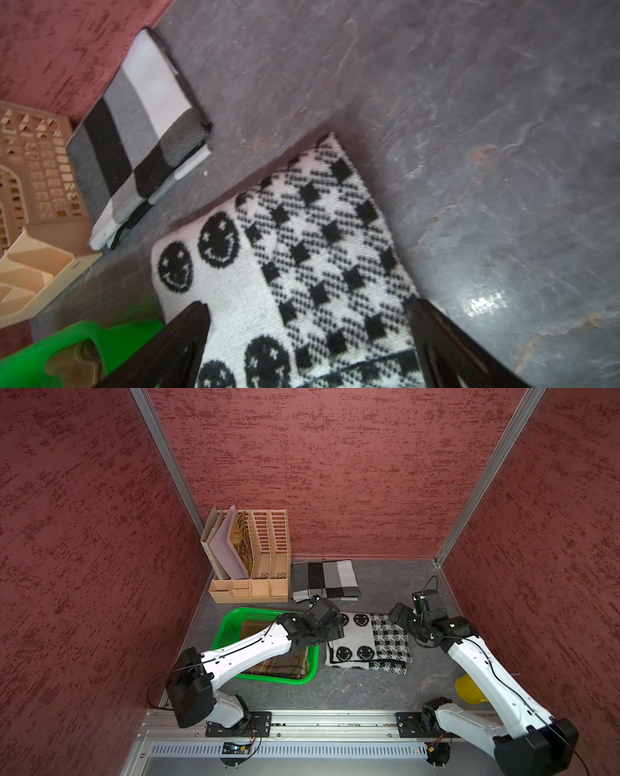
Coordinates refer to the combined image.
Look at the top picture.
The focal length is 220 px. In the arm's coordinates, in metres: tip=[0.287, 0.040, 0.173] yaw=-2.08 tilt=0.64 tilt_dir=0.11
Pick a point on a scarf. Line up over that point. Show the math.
Scarf: pixel (302, 268)
Going straight down, the gripper lands at: (358, 254)
Offset right in the image ≈ -0.059 m
Offset up in the image ≈ -0.020 m
Image right, in the arm's axes = (cos(yaw), sin(yaw)) = (cos(-2.08), sin(-2.08)) = (-0.487, -0.873)
Image up, in the arm's axes = (-sin(yaw), cos(yaw)) = (0.873, -0.487)
Move = offset right * image right + offset up * image up = -0.059 * (-0.487, -0.873) + (-0.020) * (0.873, -0.487) = (0.011, 0.061) m
New position = tip + move = (0.287, 0.040) + (0.011, 0.061) = (0.298, 0.101) m
Distance to move = sqrt(0.011^2 + 0.061^2) = 0.062 m
Lined up already (within 0.02 m)? 0.062 >= 0.02, so no
